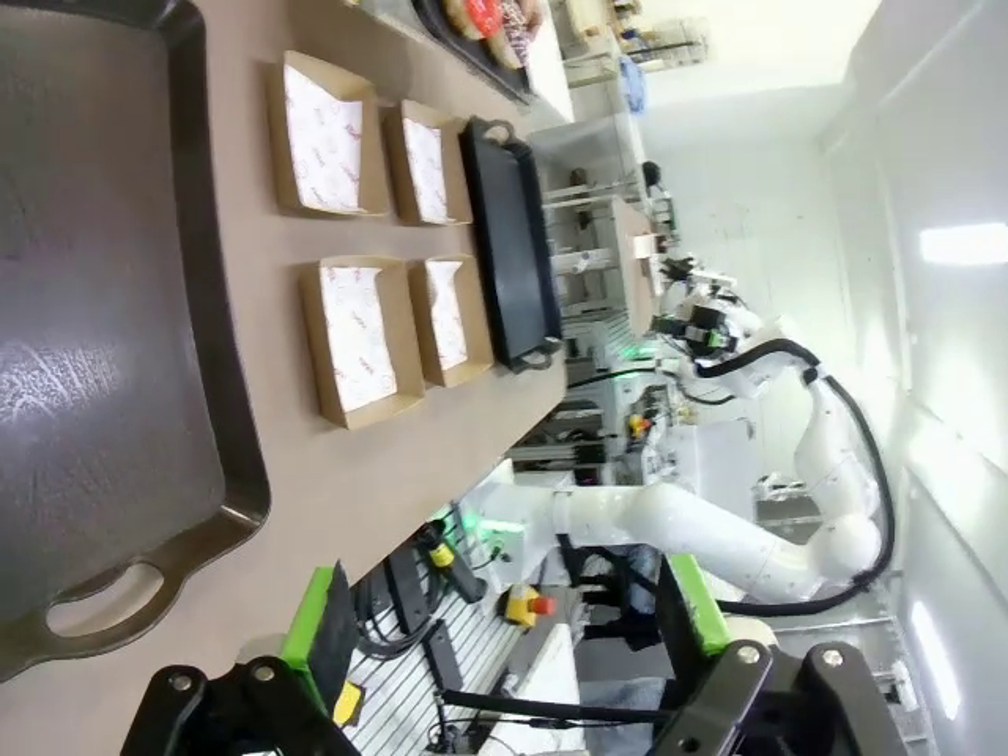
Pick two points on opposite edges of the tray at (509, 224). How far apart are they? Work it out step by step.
Actual size ≈ 41.2 cm
Edges: (492, 122), (531, 367)
Apparent size = sqrt((531 - 492)^2 + (367 - 122)^2) = 248 px
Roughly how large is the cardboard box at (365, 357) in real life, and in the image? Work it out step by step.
Actual size ≈ 15.5 cm
Edges: (350, 255), (375, 420)
Apparent size = sqrt((375 - 350)^2 + (420 - 255)^2) = 167 px
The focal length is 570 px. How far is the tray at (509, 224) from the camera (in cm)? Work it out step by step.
Distance = focal length * actual size / apparent size = 570 * 41.2 / 248 = 94.7 cm
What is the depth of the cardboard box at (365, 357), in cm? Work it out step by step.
Distance = focal length * actual size / apparent size = 570 * 15.5 / 167 = 52.9 cm
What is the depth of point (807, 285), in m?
4.04
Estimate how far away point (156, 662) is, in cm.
28.3
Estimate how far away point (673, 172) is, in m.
4.22
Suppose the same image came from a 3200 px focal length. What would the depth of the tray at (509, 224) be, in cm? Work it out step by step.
Distance = focal length * actual size / apparent size = 3200 * 41.2 / 248 = 531.6 cm
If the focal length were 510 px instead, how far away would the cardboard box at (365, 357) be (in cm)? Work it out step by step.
Distance = focal length * actual size / apparent size = 510 * 15.5 / 167 = 47.3 cm
